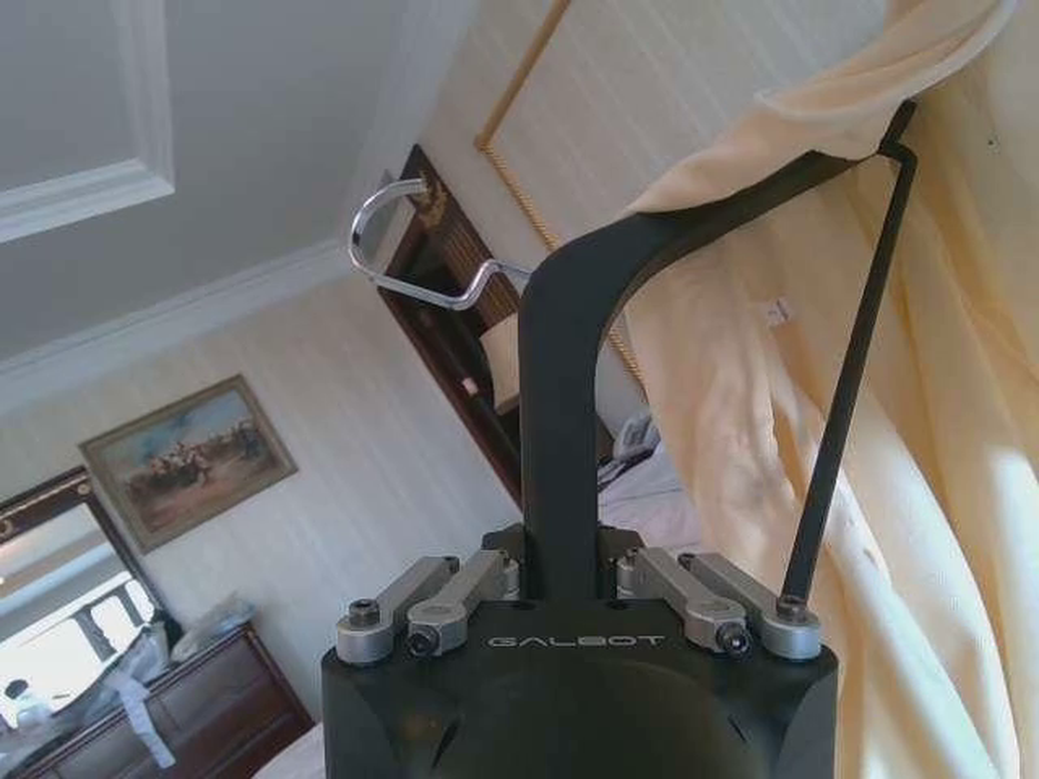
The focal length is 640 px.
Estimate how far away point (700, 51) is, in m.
1.770
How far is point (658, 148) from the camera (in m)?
2.014
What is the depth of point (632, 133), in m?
2.061
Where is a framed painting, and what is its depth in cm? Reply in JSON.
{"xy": [182, 463], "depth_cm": 320.1}
